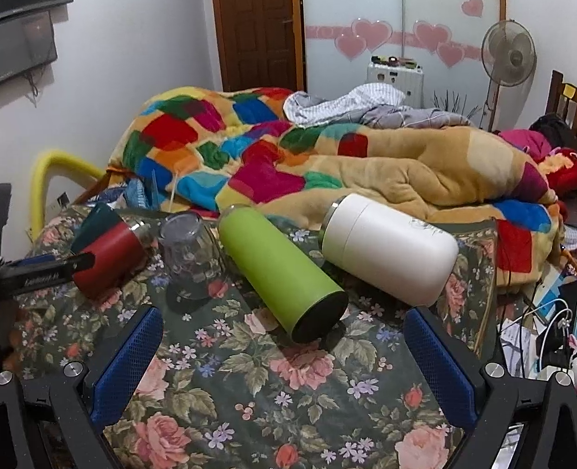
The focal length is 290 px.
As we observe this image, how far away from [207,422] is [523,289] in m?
0.64

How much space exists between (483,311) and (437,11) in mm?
2066

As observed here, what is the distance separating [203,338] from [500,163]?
26.56 inches

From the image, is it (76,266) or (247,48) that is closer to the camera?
(76,266)

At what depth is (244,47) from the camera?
2.34 metres

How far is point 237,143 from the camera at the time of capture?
845 millimetres

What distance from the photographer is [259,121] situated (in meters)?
0.98

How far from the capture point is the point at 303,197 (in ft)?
1.88

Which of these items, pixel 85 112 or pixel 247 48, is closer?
pixel 85 112

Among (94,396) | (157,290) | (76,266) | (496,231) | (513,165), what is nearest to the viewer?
(94,396)

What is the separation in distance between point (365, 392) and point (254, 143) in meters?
0.70

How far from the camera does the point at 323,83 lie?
1.92 m

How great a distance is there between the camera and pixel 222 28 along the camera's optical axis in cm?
223.0

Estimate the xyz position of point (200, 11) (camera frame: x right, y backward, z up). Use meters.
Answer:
(-0.832, -2.052, 2.149)

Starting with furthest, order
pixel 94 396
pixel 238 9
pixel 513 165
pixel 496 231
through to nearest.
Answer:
pixel 238 9 > pixel 513 165 > pixel 496 231 > pixel 94 396

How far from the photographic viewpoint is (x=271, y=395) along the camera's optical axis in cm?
23.4

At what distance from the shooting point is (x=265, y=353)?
0.27 m

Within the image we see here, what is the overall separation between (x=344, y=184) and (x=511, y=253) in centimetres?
40.5

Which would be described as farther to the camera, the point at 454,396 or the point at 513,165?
the point at 513,165

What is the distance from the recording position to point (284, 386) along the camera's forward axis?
0.24 m

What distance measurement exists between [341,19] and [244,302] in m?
2.07

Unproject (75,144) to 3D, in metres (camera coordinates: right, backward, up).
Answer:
(-1.144, -1.175, 0.480)

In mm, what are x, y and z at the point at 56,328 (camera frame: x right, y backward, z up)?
(-318, -283, -132)
